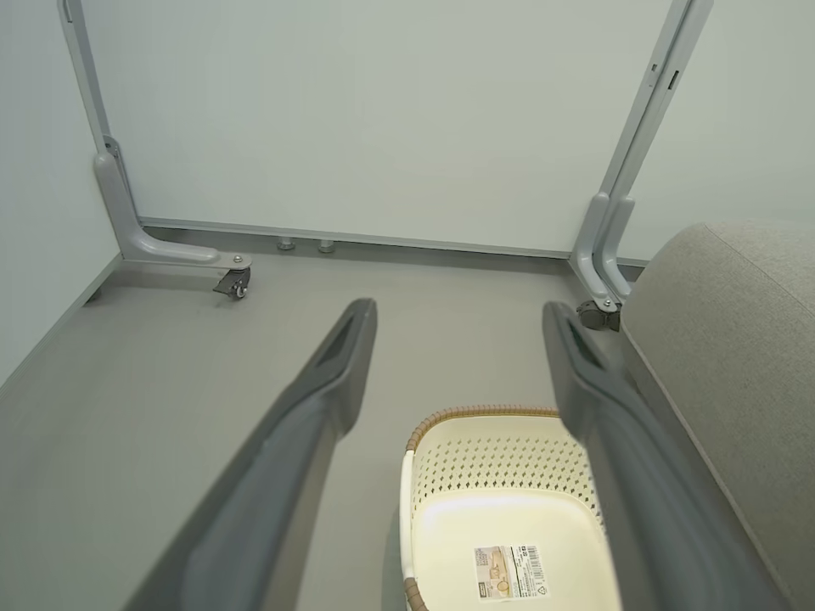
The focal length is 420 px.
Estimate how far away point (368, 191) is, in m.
0.84
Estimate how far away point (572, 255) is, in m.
0.99
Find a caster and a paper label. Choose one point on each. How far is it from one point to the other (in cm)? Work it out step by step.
Caster: at (233, 283), depth ≈ 75.0 cm
Paper label: at (508, 563), depth ≈ 49.6 cm
Difference in the image plane ≈ 57.6 cm
Depth difference = 75.0 - 49.6 = 25.4 cm
Straight-line distance = sqrt(difference in the image plane^2 + depth difference^2) = sqrt(57.6^2 + 25.4^2) = 63.0 cm
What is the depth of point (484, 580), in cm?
47.7
